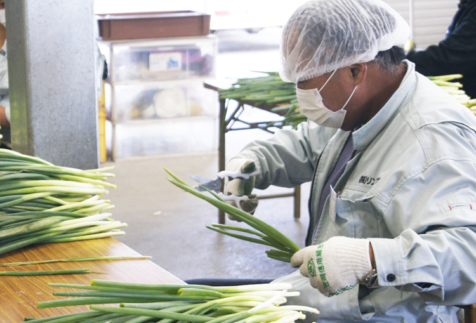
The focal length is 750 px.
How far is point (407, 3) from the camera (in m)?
4.581
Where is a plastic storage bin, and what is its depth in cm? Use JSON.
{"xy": [162, 96], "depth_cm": 436.6}
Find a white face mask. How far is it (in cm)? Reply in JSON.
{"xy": [318, 107], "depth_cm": 167.5}
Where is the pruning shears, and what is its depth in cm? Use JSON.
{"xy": [218, 183], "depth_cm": 183.6}
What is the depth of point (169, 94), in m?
4.377
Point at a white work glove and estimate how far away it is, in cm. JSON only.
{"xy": [334, 264], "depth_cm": 139.4}
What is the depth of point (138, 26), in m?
4.131
